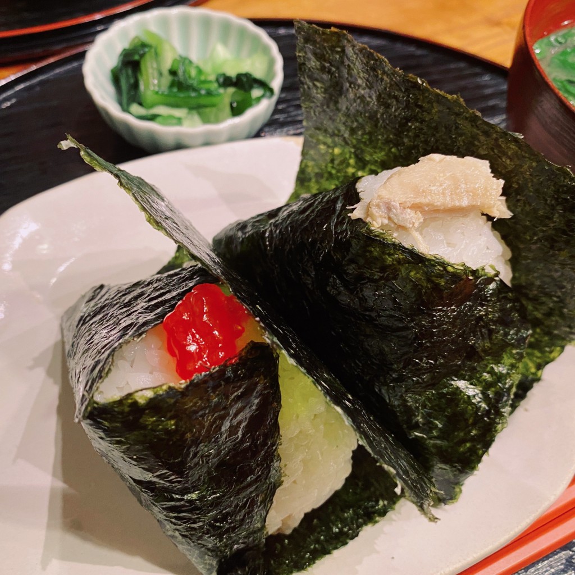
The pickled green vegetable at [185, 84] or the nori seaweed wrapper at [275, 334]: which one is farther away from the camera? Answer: Probably the pickled green vegetable.
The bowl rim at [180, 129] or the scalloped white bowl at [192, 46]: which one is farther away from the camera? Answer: Probably the scalloped white bowl.
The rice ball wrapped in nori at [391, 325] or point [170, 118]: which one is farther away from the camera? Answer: Probably point [170, 118].
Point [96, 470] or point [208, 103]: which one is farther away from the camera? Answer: Probably point [208, 103].
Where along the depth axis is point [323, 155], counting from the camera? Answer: Point [323, 155] sits about 10.5 inches away.
